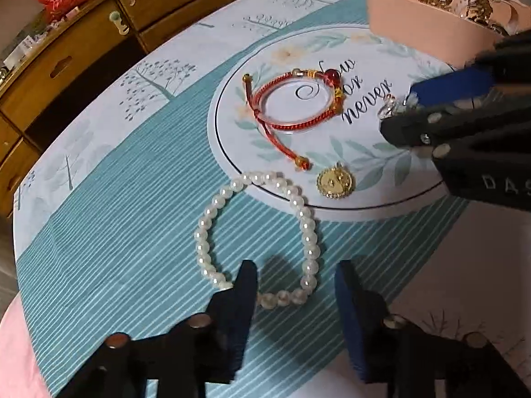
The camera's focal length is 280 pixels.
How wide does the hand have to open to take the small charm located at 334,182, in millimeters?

20 millimeters.

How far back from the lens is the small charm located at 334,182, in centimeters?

15.2 centimeters.

